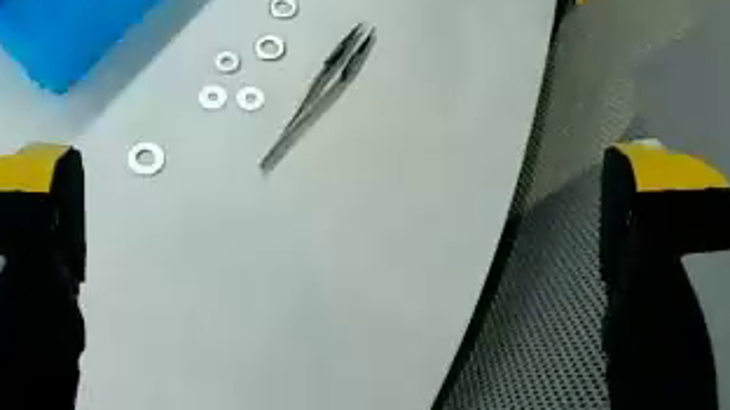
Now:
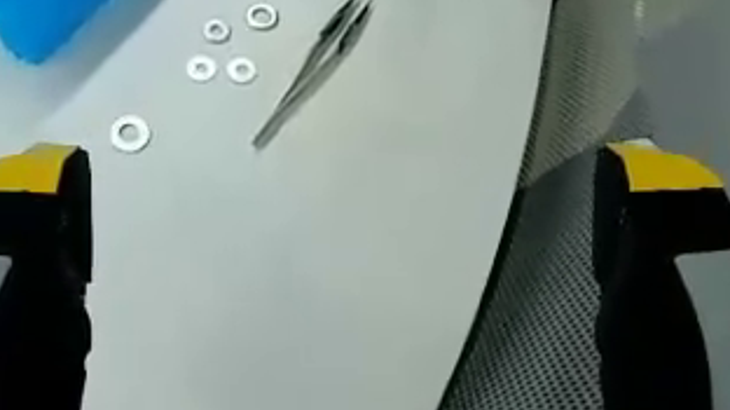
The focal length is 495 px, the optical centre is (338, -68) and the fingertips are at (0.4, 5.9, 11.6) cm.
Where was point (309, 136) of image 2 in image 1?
[314, 159]
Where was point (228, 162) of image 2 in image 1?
[236, 184]
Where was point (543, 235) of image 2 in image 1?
[541, 252]
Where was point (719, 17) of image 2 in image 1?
[717, 32]
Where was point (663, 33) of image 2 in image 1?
[664, 49]
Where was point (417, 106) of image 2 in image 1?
[417, 131]
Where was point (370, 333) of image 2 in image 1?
[369, 342]
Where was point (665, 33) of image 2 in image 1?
[666, 49]
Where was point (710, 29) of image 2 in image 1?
[708, 45]
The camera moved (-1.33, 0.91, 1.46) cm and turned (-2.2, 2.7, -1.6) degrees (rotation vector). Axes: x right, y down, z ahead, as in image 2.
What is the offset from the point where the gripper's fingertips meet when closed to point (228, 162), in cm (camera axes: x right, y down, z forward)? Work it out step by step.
Match in image 1: (236, 184)
Lens distortion: too large to triangulate
Depth by eye ~ 21.2 cm
Right of the camera ~ -5.2 cm
Down from the camera ~ 10.9 cm
Offset = (right, down, depth) - fingertips = (-5.2, 10.9, 21.2) - (0.4, 5.9, 11.6) = (-5.6, 5.0, 9.6) cm
Is that point where the fingertips would close? no
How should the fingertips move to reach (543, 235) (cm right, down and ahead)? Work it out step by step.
Match in image 1: (541, 252)
Lens distortion: noticeable, but triangulation still works here
Without the rotation = (541, 252) rotated by (2.2, -2.7, 1.6) degrees = (502, 225)
Shift in x = 502 - 543 = -41 px
Pixels from centre = 502 - 338 = 164 px
Depth = (focal length * move right - pixels from centre * move ahead) / shift = (495 * (-1.33) - 164 * 1.46) / (-41) = (-658.35 - 239.44) / (-41) = -897.79 / (-41) = 21.9 cm
Right of the camera ~ 11.3 cm
Down from the camera ~ 16.7 cm
Offset = (right, down, depth) - fingertips = (11.3, 16.7, 21.9) - (0.4, 5.9, 11.6) = (10.9, 10.8, 10.3) cm
Is that point where the fingertips would close? no
